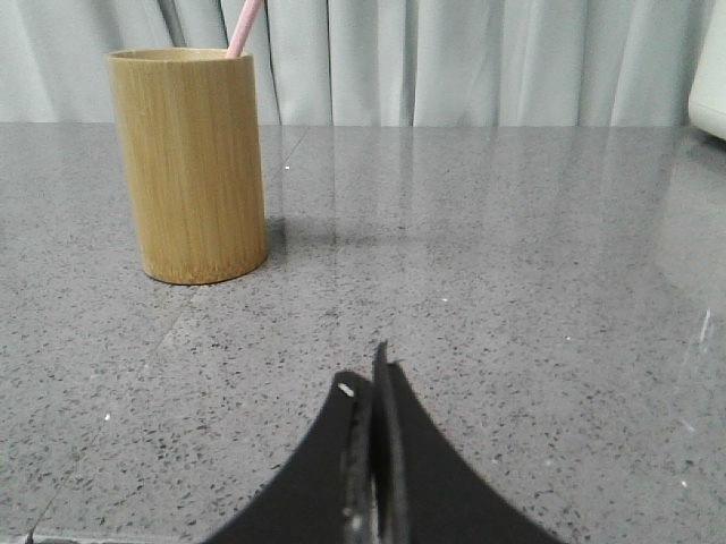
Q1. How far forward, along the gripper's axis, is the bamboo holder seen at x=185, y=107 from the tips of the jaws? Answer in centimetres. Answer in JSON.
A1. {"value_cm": 21.0}

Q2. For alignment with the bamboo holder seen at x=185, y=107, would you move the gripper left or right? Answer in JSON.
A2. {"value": "left"}

